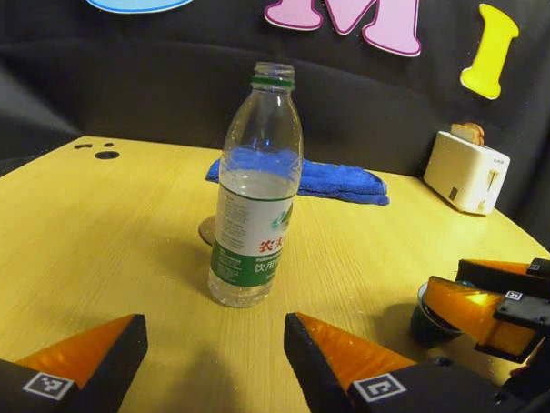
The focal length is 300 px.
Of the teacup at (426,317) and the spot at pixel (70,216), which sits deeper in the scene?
The spot at pixel (70,216)
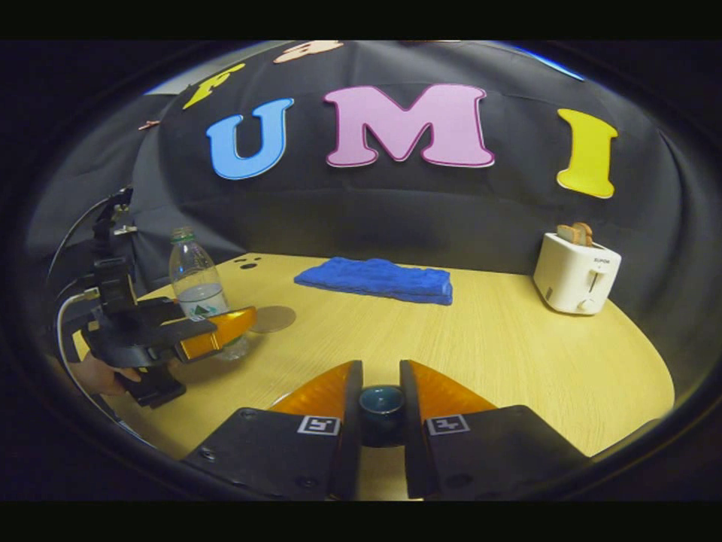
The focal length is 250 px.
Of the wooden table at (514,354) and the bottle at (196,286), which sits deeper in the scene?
The wooden table
